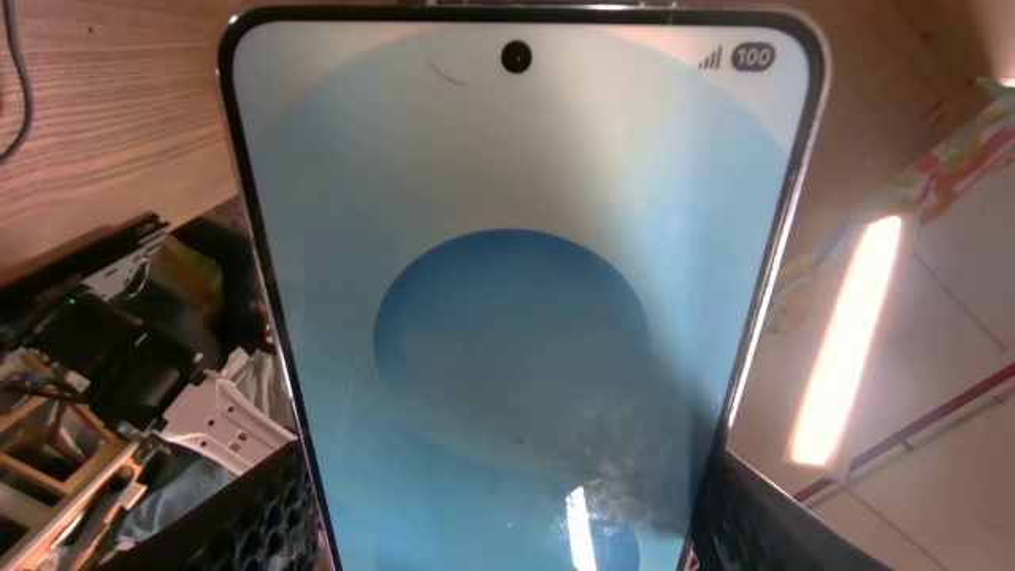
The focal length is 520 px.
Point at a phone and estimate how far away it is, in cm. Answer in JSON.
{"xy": [519, 167], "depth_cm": 6.4}
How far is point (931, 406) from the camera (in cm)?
247.2
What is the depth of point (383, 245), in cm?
7.0
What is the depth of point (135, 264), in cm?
52.4
